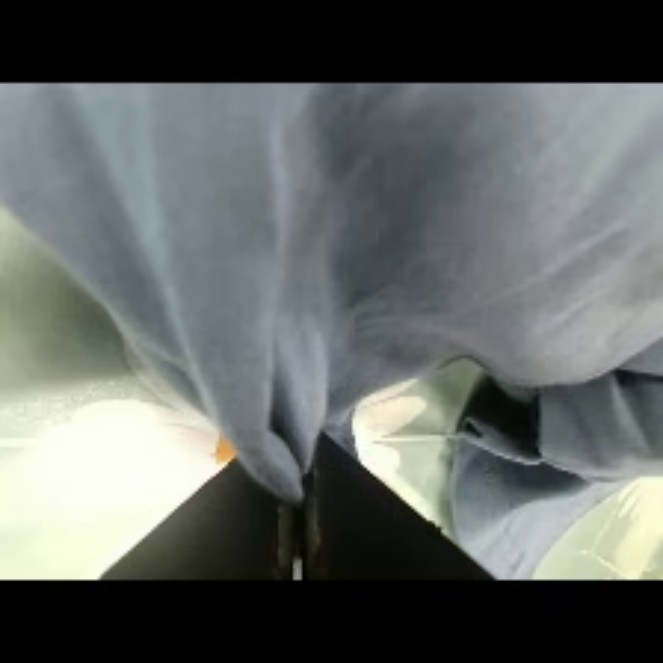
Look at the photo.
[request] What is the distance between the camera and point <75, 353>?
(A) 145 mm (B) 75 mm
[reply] (A)
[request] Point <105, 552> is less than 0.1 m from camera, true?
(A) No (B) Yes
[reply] (A)
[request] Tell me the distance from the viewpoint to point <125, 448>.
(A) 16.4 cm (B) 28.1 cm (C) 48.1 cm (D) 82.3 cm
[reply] (A)
